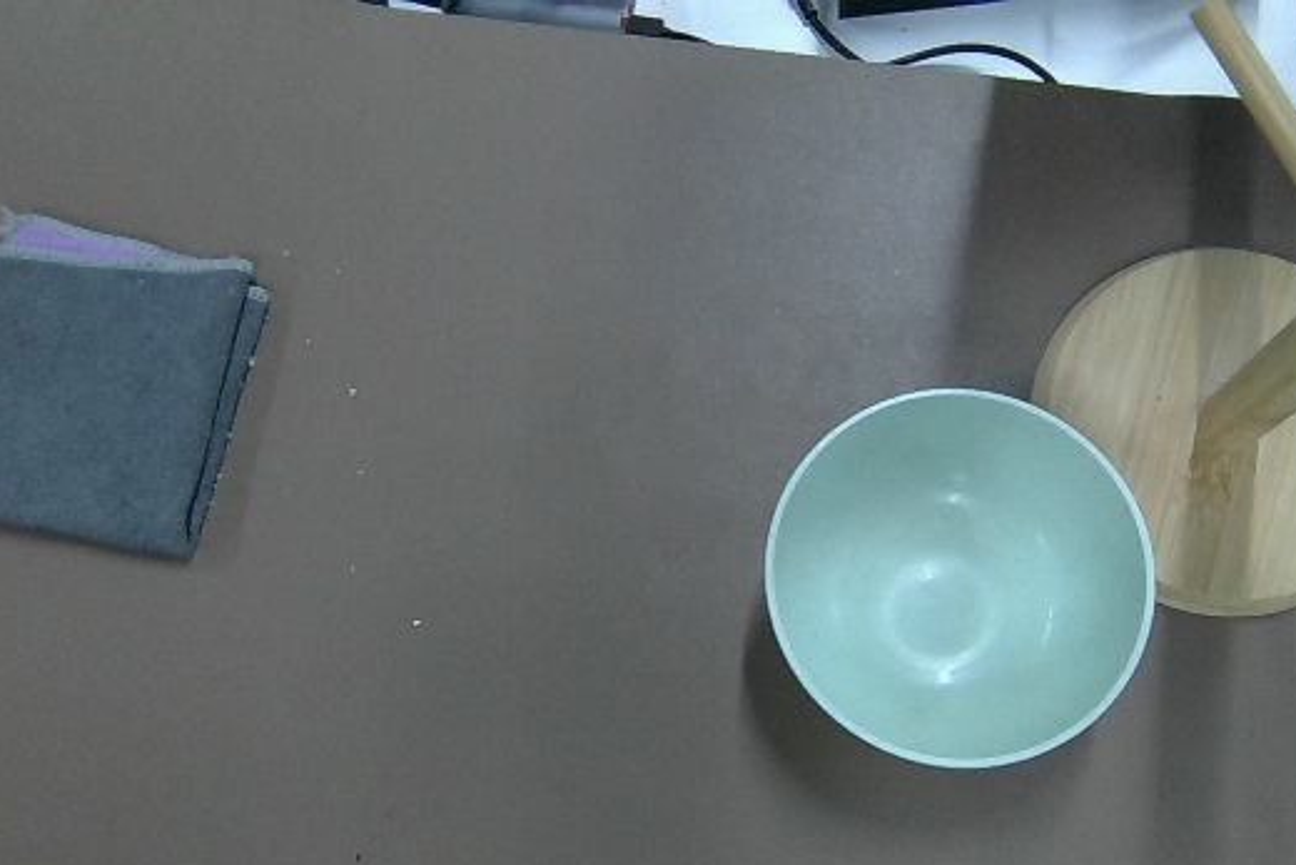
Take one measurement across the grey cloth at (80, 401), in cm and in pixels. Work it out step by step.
True span ≈ 12.9 cm
Endpoints: (56, 534), (112, 235)
Span in pixels = √((112 - 56)² + (534 - 235)²) = 304 px
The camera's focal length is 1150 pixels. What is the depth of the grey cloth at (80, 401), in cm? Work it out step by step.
Depth = focal length · true span / span in pixels = 1150 · 12.9 / 304 = 48.8 cm
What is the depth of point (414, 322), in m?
0.480
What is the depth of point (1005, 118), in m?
0.491
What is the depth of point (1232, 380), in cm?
41.7
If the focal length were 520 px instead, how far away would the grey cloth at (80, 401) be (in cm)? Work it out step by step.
Depth = focal length · true span / span in pixels = 520 · 12.9 / 304 = 22.1 cm
